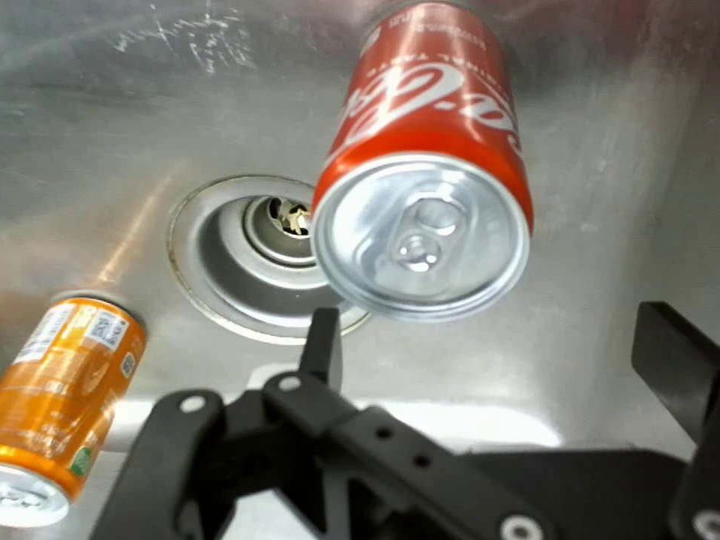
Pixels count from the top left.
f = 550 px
| camera range to point <61, 28> (centimetres) | 20.8 |
| camera range to point <387, 25> (centimetres) | 18.4 |
| camera range to point <28, 37> (centimetres) | 21.1 |
